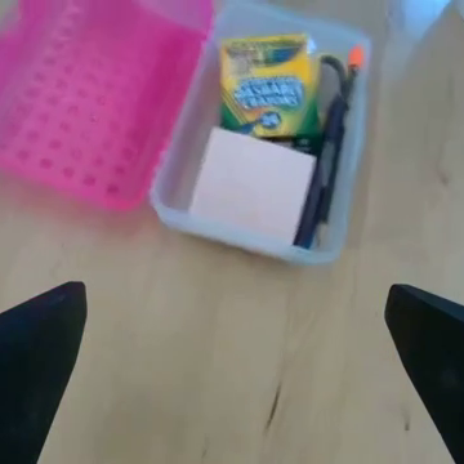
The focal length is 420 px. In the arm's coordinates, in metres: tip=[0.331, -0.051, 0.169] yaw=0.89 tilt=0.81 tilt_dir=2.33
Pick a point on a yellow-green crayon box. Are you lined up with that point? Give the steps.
Yellow-green crayon box: pixel (270, 83)
Going straight down, the gripper lands at: (177, 386)
Offset right in the image ≈ 0.062 m
Offset up in the image ≈ 0.215 m
Image right, in the arm's axes = (cos(yaw), sin(yaw)) = (cos(0.89), sin(0.89)) = (0.629, 0.777)
Image up, in the arm's axes = (-sin(yaw), cos(yaw)) = (-0.777, 0.629)
Move = offset right × image right + offset up × image up = 0.062 × (0.629, 0.777) + 0.215 × (-0.777, 0.629) = (-0.128, 0.183) m
Goal = tip + move = (0.331, -0.051) + (-0.128, 0.183) = (0.203, 0.132) m
Length of the move = √((-0.128)² + 0.183²) = 0.223 m
Lined up (within 0.02 m)? 0.223 ≥ 0.02, so no
